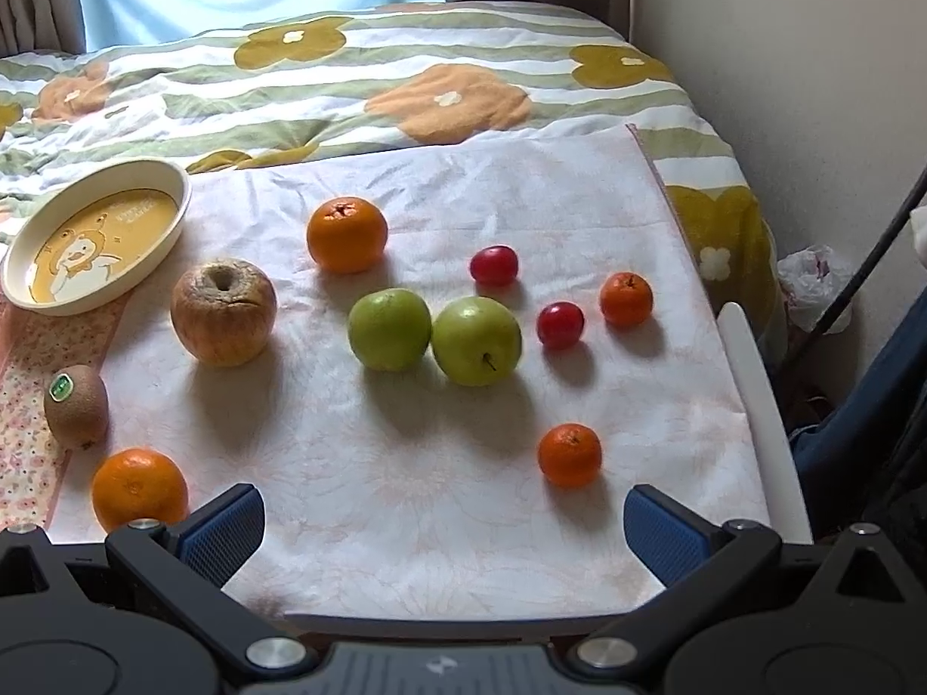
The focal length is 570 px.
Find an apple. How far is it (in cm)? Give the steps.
Location: (476, 333)
Edge pixels: (431, 341), (521, 341)
Span in the image = 521 - 431 = 90 px
Real span: about 5.3 cm
Distance from the camera = focal length * real span / span in the image = 570 * 5.3 / 90 = 33.6 cm
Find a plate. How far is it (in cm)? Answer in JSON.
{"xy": [106, 231], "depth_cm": 45.8}
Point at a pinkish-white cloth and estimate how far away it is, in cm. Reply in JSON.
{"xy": [409, 500], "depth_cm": 31.0}
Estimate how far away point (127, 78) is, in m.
1.06
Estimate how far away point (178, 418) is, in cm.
34.4
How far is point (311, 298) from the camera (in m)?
0.40
